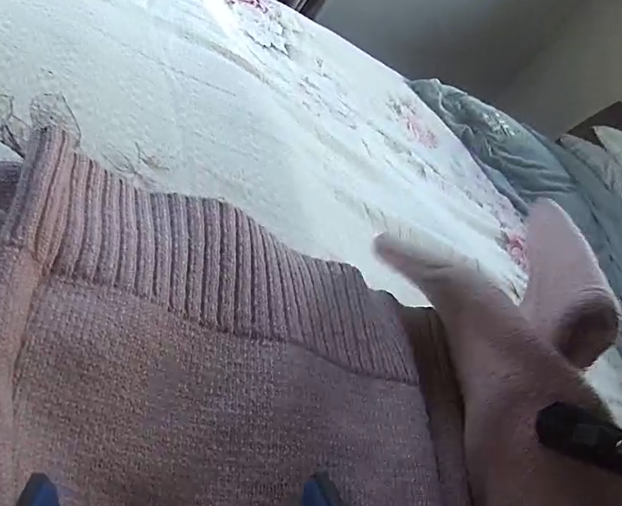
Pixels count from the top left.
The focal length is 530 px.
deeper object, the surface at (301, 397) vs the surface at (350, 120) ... surface at (350, 120)
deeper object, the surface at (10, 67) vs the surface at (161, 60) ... surface at (161, 60)
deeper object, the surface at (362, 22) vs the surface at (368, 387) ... surface at (362, 22)
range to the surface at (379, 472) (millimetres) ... 215
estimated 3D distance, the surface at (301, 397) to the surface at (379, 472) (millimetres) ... 48
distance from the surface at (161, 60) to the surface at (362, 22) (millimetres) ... 1533
